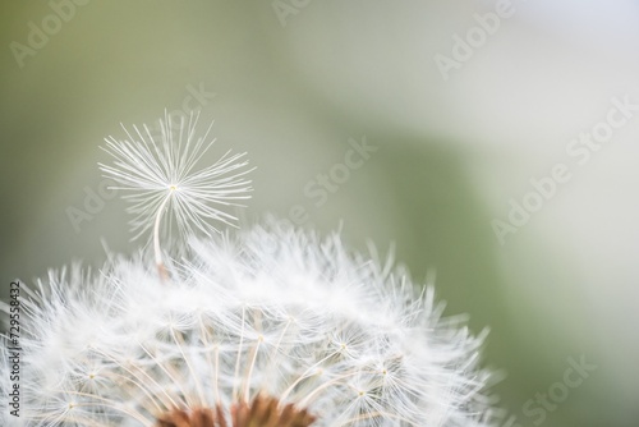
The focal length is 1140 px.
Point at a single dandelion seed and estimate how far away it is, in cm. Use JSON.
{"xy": [175, 180], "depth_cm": 8.6}
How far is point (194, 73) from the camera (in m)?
0.09
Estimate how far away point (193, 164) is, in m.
0.09
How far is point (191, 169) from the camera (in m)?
0.09
